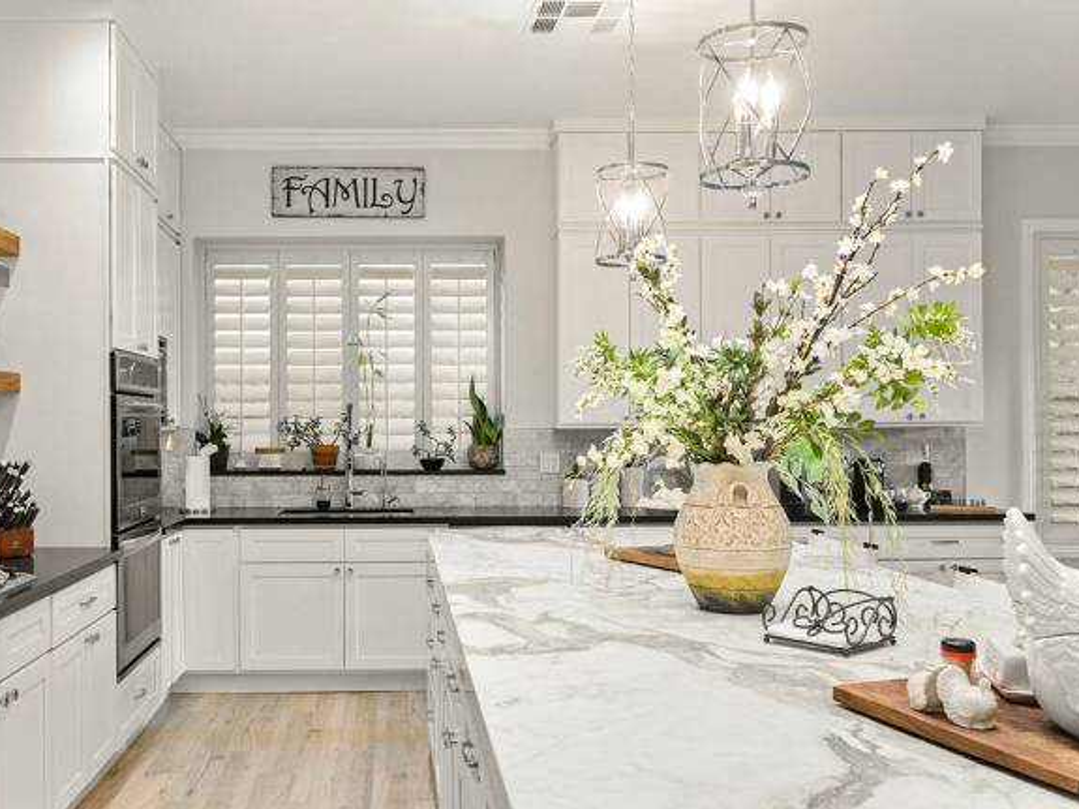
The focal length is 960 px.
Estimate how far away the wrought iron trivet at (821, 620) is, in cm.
173.2
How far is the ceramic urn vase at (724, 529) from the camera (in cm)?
196.5
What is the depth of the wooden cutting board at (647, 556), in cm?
269.5
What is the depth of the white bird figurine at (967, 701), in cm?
117.8
